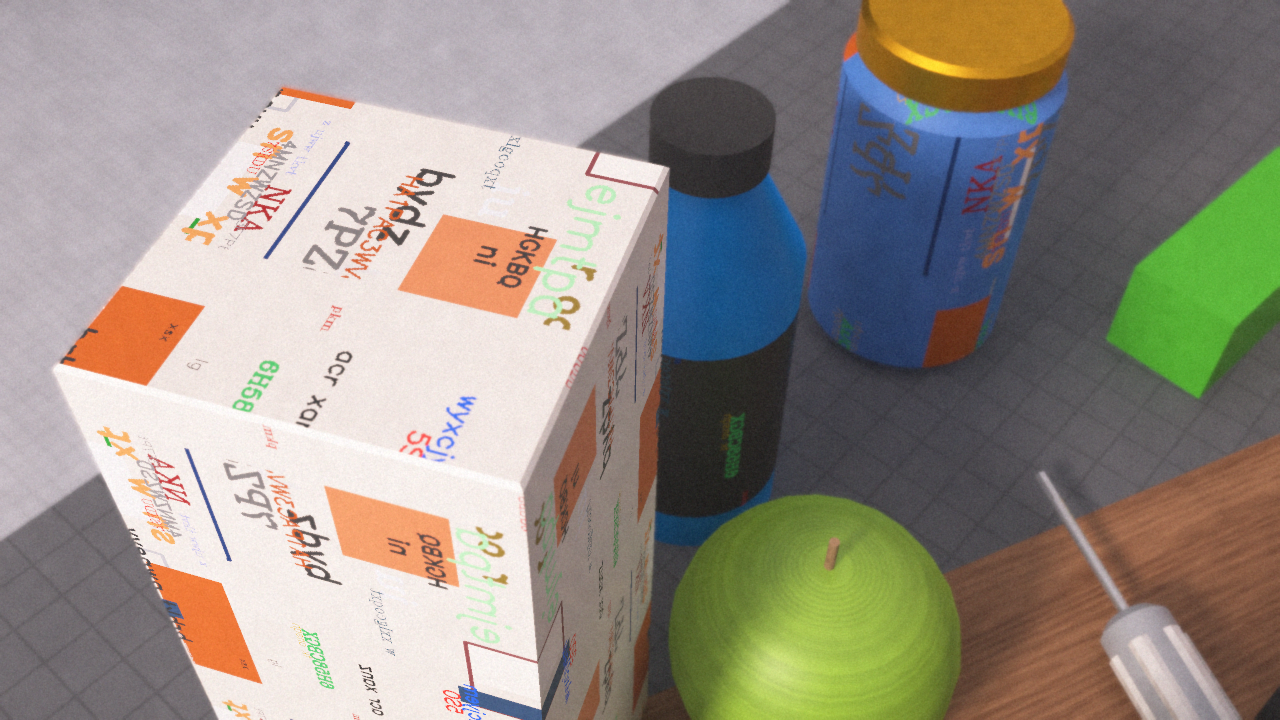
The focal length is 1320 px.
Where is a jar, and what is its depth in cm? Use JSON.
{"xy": [934, 171], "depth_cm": 38.0}
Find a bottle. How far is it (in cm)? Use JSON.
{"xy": [721, 305], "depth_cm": 32.5}
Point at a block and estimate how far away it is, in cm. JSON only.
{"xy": [1208, 286], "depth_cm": 42.8}
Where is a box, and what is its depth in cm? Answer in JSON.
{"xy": [394, 419], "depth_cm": 18.5}
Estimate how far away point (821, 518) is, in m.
0.33
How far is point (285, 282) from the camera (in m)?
0.20
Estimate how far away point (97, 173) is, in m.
1.53
